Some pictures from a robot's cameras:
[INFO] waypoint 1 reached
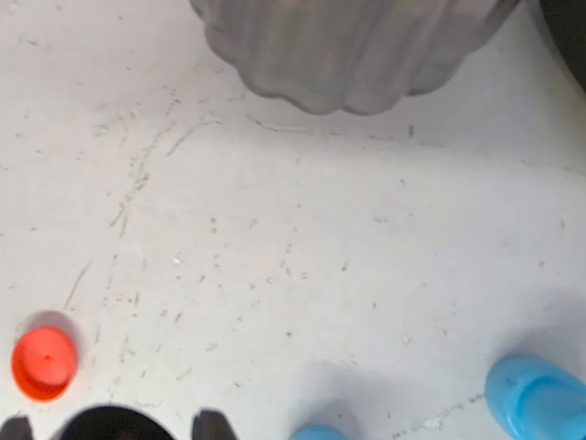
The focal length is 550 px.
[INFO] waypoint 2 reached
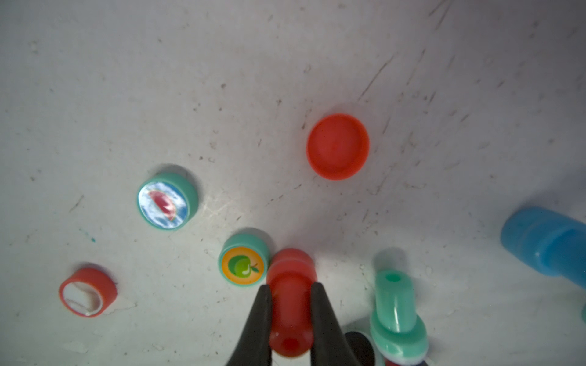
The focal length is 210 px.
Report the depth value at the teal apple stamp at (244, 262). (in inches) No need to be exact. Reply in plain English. Around 4 inches.
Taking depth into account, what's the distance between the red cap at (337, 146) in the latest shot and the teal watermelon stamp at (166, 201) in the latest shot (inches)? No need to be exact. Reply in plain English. That's roughly 3 inches.
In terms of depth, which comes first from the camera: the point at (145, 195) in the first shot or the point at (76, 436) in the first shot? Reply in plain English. The point at (76, 436) in the first shot is nearer.
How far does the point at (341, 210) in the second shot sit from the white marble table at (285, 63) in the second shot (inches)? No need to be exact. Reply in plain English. It comes to 3 inches.
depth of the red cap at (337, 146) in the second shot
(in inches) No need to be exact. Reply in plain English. Close to 4 inches.
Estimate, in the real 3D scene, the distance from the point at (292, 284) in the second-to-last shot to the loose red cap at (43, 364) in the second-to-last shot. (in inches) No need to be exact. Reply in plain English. Just about 4 inches.
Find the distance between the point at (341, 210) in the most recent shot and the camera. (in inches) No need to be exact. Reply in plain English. 4 inches from the camera.
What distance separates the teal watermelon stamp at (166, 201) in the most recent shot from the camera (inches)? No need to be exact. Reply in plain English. 4 inches, roughly.
